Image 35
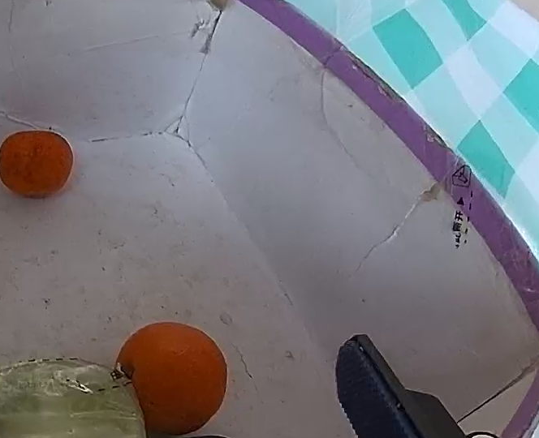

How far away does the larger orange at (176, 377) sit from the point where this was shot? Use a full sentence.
The larger orange at (176, 377) appears at a camera distance of 17 centimeters.
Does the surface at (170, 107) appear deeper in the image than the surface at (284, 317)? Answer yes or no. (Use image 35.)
Yes.
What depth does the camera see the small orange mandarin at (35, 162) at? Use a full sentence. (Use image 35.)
The distance between the camera and the small orange mandarin at (35, 162) comes out to 23 centimeters.
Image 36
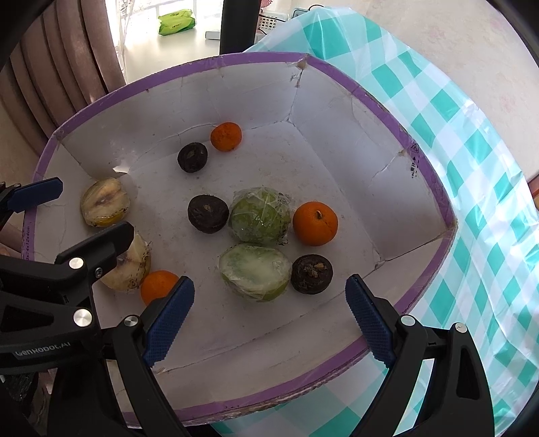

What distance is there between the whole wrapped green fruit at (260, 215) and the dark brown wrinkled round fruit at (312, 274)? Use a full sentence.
The 3D distance between the whole wrapped green fruit at (260, 215) and the dark brown wrinkled round fruit at (312, 274) comes to 7 centimeters.
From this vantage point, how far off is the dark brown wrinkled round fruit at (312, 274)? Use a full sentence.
From the viewpoint of this photo, the dark brown wrinkled round fruit at (312, 274) is 18 centimeters away.
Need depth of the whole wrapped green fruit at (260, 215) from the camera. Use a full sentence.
The whole wrapped green fruit at (260, 215) is at a depth of 18 centimeters.
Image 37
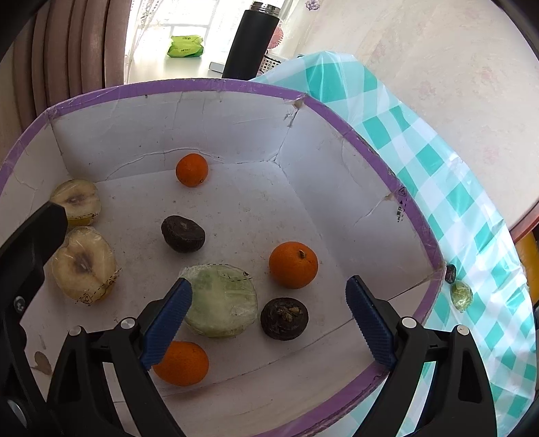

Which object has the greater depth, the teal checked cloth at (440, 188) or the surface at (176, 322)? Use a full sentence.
Depth comparison of the teal checked cloth at (440, 188) and the surface at (176, 322): the farther is the teal checked cloth at (440, 188).
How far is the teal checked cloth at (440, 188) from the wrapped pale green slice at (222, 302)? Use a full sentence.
In the real scene, the teal checked cloth at (440, 188) and the wrapped pale green slice at (222, 302) are separated by 47 centimeters, point to point.
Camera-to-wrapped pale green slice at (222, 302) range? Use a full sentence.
The depth of the wrapped pale green slice at (222, 302) is 14 centimeters.
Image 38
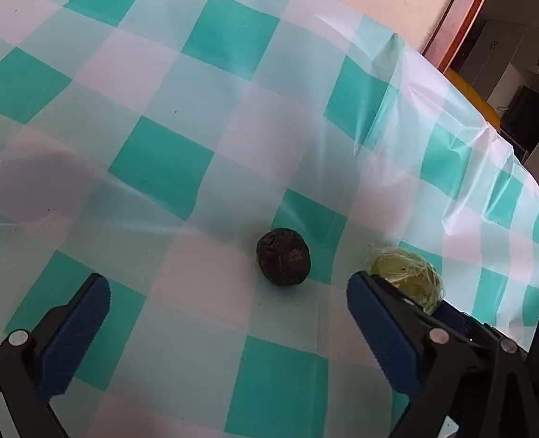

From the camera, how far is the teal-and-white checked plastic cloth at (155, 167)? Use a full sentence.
The distance between the lens and the teal-and-white checked plastic cloth at (155, 167) is 17 centimeters.
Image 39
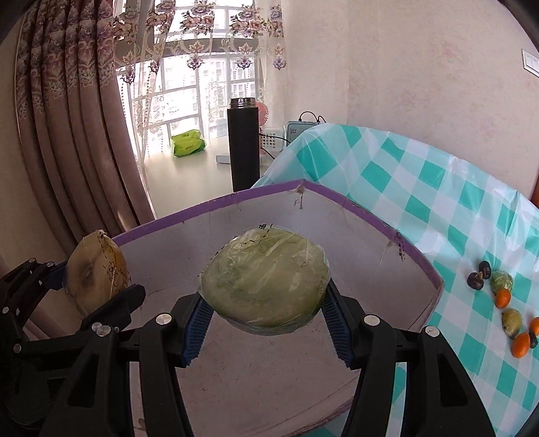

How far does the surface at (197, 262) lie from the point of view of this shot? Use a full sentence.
The surface at (197, 262) lies at roughly 31 centimeters from the camera.
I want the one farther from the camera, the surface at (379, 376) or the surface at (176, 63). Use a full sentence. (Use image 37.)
For the surface at (379, 376) versus the surface at (176, 63), the deeper object is the surface at (176, 63).
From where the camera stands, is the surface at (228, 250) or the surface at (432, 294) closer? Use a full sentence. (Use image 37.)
Looking at the surface at (228, 250) and the surface at (432, 294), what sits nearer the lens is the surface at (432, 294).
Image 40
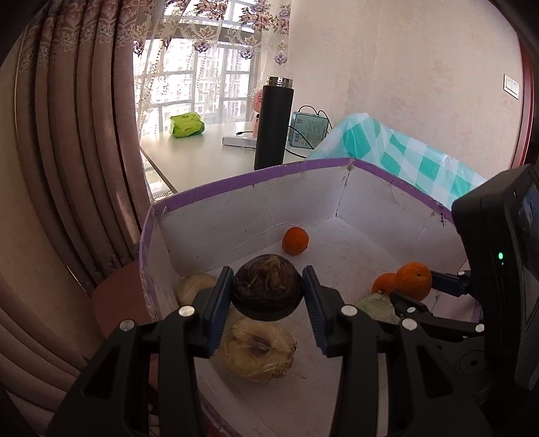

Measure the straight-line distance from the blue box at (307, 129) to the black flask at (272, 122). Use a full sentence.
The black flask at (272, 122) lies at a distance from the blue box at (307, 129) of about 31 centimeters.
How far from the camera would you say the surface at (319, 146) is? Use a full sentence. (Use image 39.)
The surface at (319, 146) is at a depth of 33 centimeters.
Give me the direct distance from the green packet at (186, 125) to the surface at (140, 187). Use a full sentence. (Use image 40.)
The green packet at (186, 125) and the surface at (140, 187) are 30 centimeters apart.
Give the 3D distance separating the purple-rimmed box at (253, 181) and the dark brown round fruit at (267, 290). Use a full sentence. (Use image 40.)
The 3D distance between the purple-rimmed box at (253, 181) and the dark brown round fruit at (267, 290) comes to 15 centimeters.
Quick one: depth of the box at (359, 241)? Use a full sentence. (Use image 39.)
The box at (359, 241) sits 26 centimeters from the camera.
